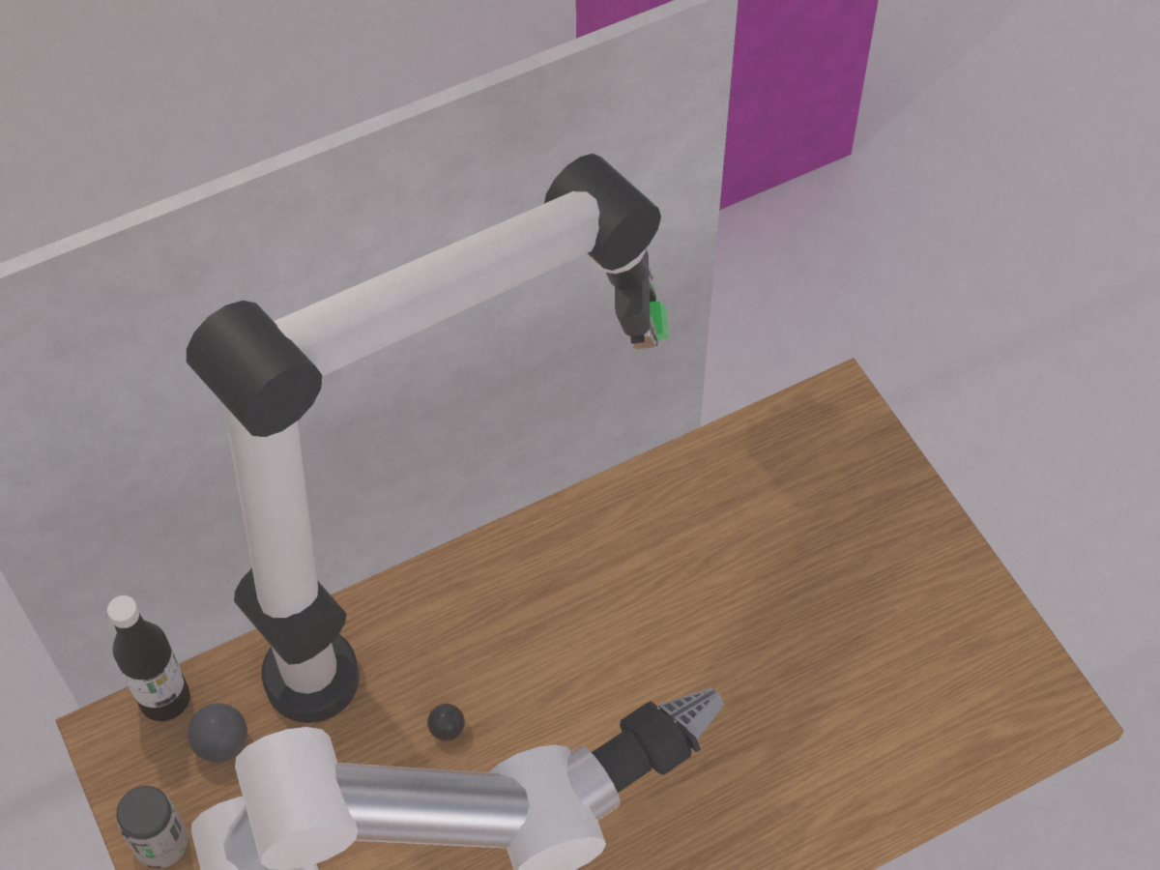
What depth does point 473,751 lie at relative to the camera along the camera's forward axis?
214.8 cm

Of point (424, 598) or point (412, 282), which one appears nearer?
point (412, 282)

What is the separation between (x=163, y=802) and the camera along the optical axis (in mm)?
2009

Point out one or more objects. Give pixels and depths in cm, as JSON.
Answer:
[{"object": "jar", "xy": [152, 826], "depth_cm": 199.5}]

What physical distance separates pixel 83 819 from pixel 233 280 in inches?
46.75

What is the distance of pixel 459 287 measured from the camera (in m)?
1.796

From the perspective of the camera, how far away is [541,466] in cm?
302.3

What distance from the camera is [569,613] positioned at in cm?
223.9

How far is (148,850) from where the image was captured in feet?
6.635

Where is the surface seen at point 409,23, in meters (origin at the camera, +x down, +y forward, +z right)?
(-0.871, 3.987, -0.361)

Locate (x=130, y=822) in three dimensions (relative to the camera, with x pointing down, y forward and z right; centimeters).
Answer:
(41.1, 199.8, -47.6)

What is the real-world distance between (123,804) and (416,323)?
647mm

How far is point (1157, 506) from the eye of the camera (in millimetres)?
3357

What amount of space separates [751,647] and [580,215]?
23.64 inches

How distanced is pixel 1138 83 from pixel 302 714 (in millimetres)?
2503

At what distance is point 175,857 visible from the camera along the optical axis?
6.785 feet

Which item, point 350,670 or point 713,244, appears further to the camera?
point 713,244

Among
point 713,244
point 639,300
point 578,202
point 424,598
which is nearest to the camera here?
point 578,202
